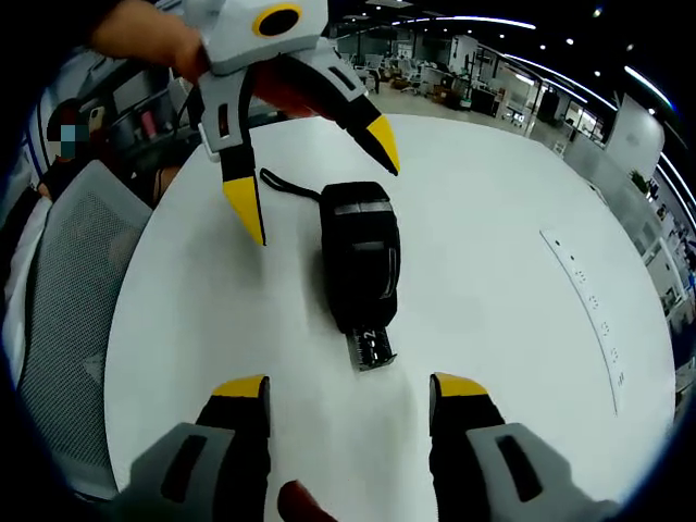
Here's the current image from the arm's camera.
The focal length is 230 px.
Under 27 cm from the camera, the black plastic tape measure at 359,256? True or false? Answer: True.
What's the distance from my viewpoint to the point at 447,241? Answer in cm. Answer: 22.7 cm.
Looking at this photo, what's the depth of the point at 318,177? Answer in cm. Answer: 29.2 cm.
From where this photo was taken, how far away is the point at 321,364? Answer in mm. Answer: 154 mm.
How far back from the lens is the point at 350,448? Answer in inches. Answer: 4.7 in.
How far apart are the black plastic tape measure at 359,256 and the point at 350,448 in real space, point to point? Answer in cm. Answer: 12.6 cm.
